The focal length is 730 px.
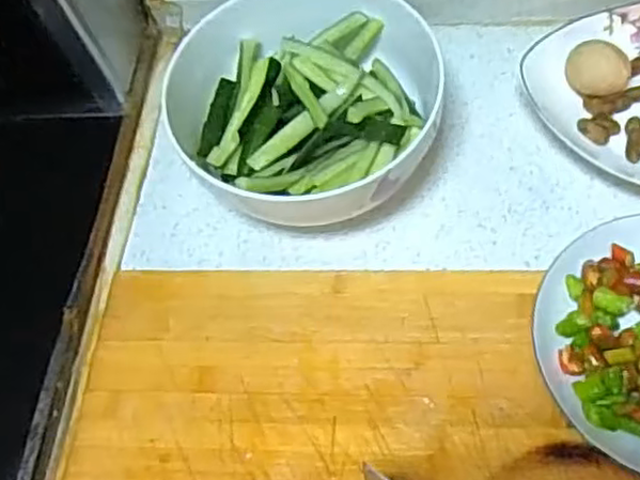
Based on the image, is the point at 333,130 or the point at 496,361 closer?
the point at 496,361

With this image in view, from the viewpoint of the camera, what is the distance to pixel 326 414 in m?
0.490

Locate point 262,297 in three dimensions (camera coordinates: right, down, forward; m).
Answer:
(-0.041, 0.042, 0.539)

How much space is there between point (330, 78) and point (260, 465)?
0.293 meters

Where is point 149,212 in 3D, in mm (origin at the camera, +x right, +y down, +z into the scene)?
(-139, -23, 610)

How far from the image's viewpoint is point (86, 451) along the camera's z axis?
50.9 centimetres

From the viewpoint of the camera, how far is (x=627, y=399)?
0.443 m

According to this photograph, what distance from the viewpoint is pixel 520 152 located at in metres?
0.577

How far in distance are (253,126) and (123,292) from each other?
6.25 inches

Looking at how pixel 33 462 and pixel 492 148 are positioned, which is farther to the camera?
pixel 492 148

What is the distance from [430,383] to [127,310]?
22.8 centimetres

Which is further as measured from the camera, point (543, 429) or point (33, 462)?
point (33, 462)

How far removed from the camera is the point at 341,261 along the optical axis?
0.560 metres

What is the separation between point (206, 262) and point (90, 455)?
15.8cm

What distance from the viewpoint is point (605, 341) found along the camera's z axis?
454 mm

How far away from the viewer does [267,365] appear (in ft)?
1.673

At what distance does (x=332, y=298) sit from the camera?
0.526 metres

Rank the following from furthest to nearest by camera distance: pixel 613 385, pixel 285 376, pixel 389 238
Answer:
pixel 389 238
pixel 285 376
pixel 613 385

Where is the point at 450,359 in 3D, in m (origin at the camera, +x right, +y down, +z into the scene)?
(0.089, 0.081, 0.492)

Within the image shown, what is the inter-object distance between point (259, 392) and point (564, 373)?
0.202 meters

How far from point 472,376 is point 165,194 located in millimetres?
296

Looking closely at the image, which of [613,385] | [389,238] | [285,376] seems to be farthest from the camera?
[389,238]

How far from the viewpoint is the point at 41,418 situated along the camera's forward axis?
1.732 ft
